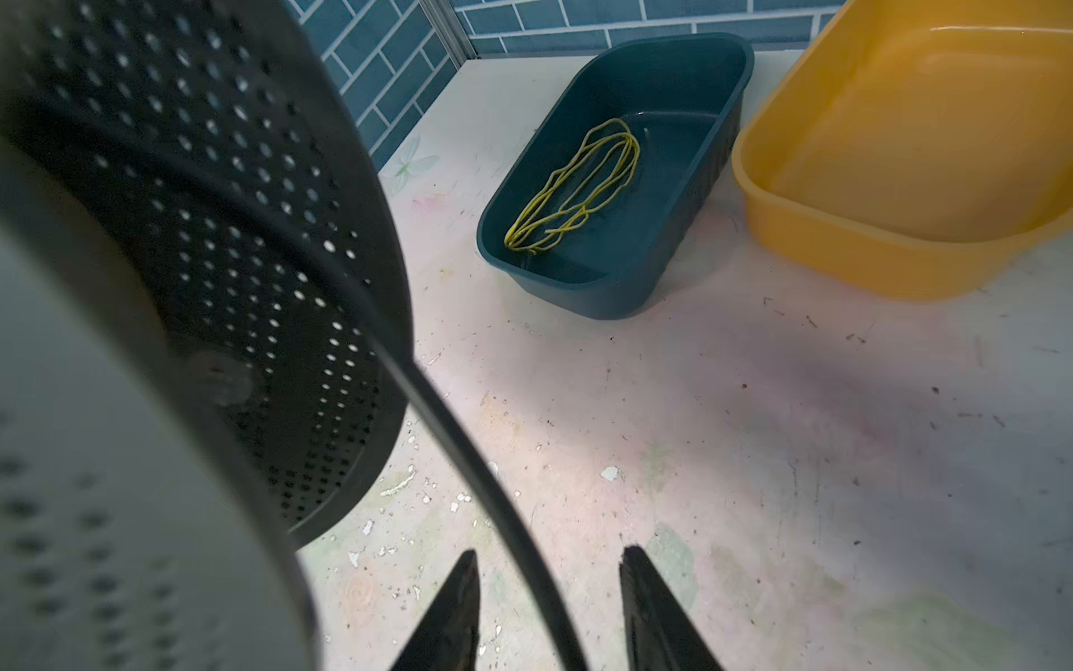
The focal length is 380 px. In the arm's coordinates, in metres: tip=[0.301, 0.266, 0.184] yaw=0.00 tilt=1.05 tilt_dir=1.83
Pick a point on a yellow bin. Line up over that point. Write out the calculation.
Yellow bin: at (903, 155)
Where the gripper would land: (657, 579)
Error right in the image ≈ 0.211 m
Error up in the image ≈ 0.243 m
Image right, in the arm's axes = (cos(yaw), sin(yaw)) = (cos(0.00), sin(0.00)) = (1.000, 0.000)
Image up, in the arm's axes = (-sin(yaw), cos(yaw)) = (0.000, 1.000)
Move = error right × image right + error up × image up = 0.211 × (1.000, 0.000) + 0.243 × (0.000, 1.000) = (0.211, 0.243) m
Goal = tip + move = (0.301, 0.266) + (0.211, 0.243) = (0.512, 0.509) m
Distance to move = √(0.211² + 0.243²) = 0.322 m
Lined up before moving (within 0.02 m)? 0.322 ≥ 0.02, so no
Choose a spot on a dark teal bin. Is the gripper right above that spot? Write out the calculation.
Dark teal bin: at (668, 85)
Where the gripper would land: (657, 579)
Error right in the image ≈ 0.076 m
Error up in the image ≈ 0.381 m
Image right, in the arm's axes = (cos(yaw), sin(yaw)) = (cos(0.00), sin(0.00)) = (1.000, 0.000)
Image up, in the arm's axes = (-sin(yaw), cos(yaw)) = (0.000, 1.000)
Move = error right × image right + error up × image up = 0.076 × (1.000, 0.000) + 0.381 × (0.000, 1.000) = (0.076, 0.381) m
Goal = tip + move = (0.301, 0.266) + (0.076, 0.381) = (0.377, 0.647) m
Distance to move = √(0.076² + 0.381²) = 0.389 m
Lined up (within 0.02 m)? 0.389 ≥ 0.02, so no
